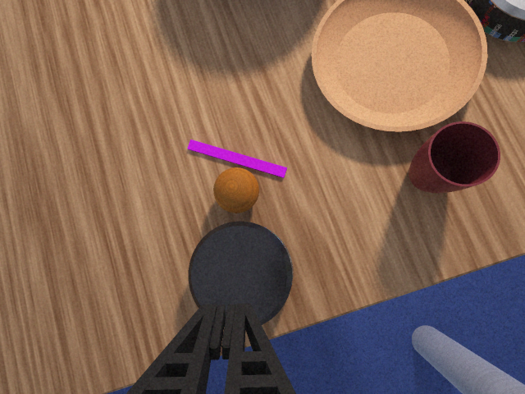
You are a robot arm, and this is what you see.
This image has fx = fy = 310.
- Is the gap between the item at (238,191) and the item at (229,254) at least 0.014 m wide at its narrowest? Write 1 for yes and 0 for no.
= 0
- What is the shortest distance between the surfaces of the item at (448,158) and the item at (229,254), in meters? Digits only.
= 0.117
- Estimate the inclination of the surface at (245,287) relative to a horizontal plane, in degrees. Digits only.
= 0
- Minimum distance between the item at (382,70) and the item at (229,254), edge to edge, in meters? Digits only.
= 0.118
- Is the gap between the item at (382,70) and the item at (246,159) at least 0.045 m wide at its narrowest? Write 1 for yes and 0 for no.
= 1
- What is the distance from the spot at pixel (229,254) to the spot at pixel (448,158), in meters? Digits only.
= 0.200
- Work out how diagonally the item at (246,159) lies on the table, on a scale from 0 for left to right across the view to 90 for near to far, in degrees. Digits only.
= 18
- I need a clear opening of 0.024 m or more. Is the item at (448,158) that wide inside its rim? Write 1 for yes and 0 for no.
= 1
